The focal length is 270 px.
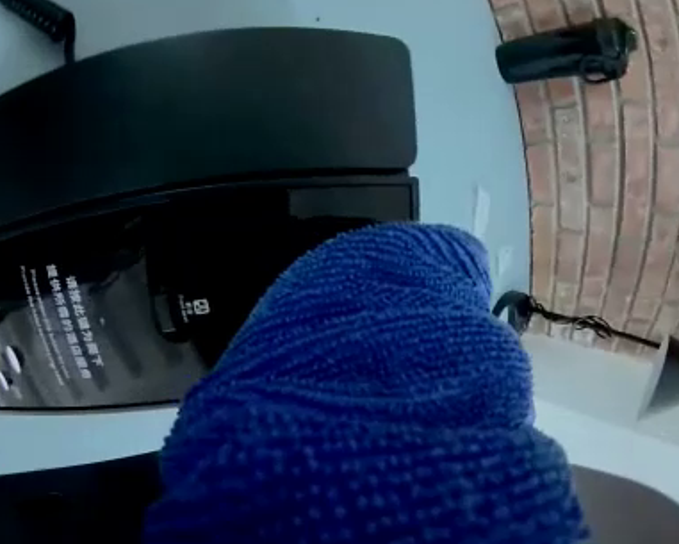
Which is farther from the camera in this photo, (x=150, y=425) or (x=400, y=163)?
(x=150, y=425)

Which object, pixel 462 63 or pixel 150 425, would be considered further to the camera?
pixel 462 63

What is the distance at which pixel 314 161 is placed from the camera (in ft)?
0.291

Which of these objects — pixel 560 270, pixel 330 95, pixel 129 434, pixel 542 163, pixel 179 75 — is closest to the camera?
pixel 179 75

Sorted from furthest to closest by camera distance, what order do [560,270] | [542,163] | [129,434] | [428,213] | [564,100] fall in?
[560,270]
[542,163]
[564,100]
[428,213]
[129,434]

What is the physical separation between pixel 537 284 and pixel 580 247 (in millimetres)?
142

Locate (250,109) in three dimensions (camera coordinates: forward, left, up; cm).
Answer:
(8.2, 3.0, 5.5)

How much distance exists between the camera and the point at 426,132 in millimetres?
243

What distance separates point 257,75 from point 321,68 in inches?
1.04

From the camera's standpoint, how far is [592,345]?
48.2 centimetres

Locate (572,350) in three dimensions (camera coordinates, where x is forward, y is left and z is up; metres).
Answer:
(0.508, -0.568, -0.184)

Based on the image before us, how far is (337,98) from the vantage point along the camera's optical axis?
88 millimetres

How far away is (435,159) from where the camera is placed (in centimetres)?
25.7

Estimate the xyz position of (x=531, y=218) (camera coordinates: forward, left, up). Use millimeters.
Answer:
(488, -404, 118)

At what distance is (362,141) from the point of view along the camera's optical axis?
0.083 metres

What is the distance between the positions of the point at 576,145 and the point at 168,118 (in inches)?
22.61

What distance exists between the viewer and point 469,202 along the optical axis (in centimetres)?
31.2

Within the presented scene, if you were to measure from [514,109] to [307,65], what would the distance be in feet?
1.606

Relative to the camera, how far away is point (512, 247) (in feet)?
1.430

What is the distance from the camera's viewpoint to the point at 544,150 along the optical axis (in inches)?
15.88

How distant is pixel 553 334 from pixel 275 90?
0.776 metres

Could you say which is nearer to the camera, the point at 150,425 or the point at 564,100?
the point at 150,425

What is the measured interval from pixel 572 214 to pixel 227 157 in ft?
1.964
